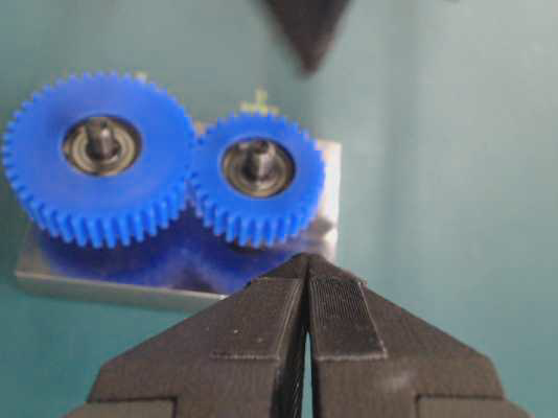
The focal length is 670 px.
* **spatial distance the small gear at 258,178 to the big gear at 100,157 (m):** 0.069
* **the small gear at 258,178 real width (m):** 0.059
